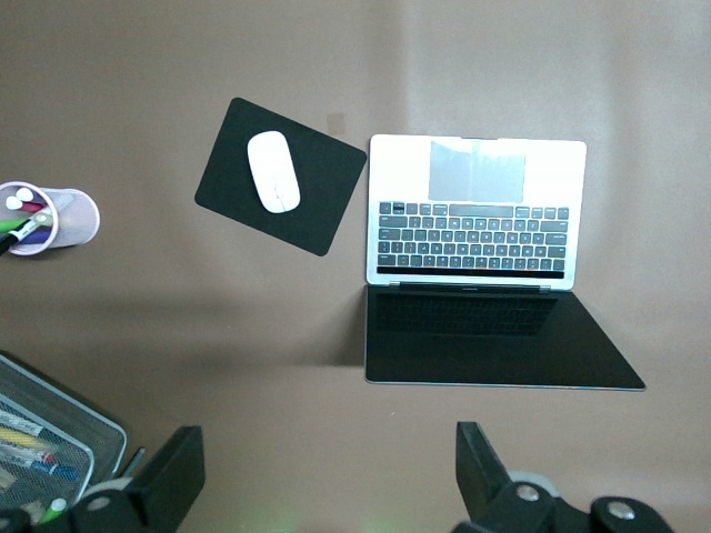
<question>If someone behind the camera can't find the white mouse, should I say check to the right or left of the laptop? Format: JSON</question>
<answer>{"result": "left"}</answer>
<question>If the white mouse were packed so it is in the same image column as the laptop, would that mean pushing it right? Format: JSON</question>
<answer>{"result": "yes"}</answer>
